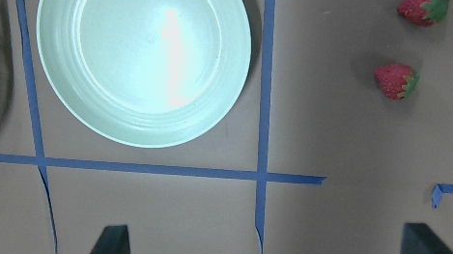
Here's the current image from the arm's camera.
In a left-to-right scan of the image, is the strawberry @ x=424, y=8 met after or before the midpoint? -> after
If you stood behind the camera looking the way it points, which hand would be on the side of the plate @ x=143, y=29: left or right? -> left
If the gripper moved sideways into the strawberry @ x=424, y=8, which side of the gripper, right or left, would lead into the contact, as the camera sees it? -> right
